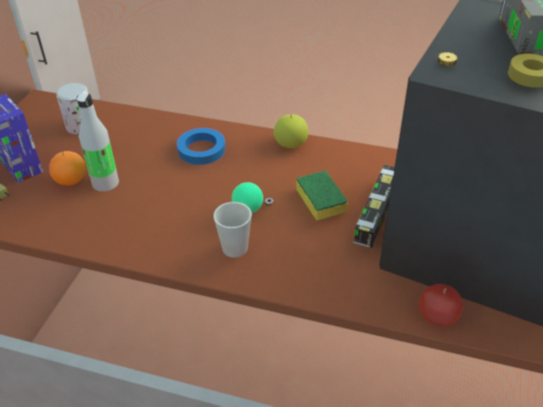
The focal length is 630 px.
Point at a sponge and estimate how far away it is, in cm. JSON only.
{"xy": [321, 195], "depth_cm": 134.7}
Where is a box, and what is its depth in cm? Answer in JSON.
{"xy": [374, 209], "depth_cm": 129.5}
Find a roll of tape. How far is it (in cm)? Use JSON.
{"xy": [527, 69], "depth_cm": 92.8}
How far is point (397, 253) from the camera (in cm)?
118.8
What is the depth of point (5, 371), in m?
1.028
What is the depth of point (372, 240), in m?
1.262
